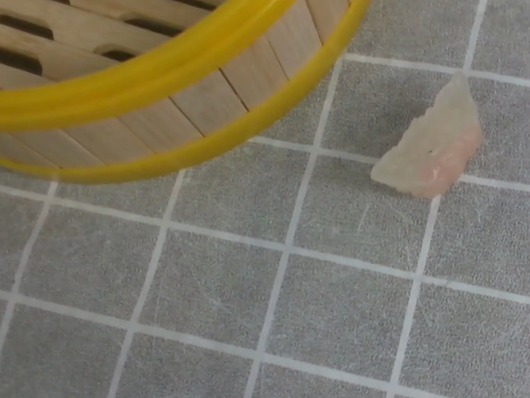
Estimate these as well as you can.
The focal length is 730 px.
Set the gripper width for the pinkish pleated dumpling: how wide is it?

1.0 inches

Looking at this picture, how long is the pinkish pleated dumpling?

1.6 inches

